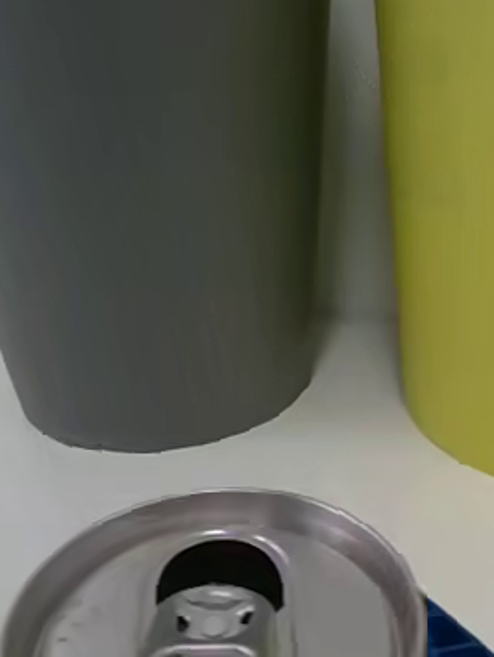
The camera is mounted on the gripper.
Weighing the spot at pixel (393, 402) against the spot at pixel (435, 26) for camera distance, the nearer is the spot at pixel (435, 26).
Looking through the camera, the spot at pixel (198, 141) is about 27.6 cm away.
Along the camera's viewing axis, the spot at pixel (493, 54) is 22.4 cm out.
The spot at pixel (204, 41) lies at roughly 26.2 cm from the camera.
The distance from the spot at pixel (493, 54) to the spot at pixel (198, 141) is 10.5 cm.
The camera sees the spot at pixel (309, 487) at a depth of 29.1 cm.
The camera is separated from the spot at pixel (165, 448) by 32.8 cm.
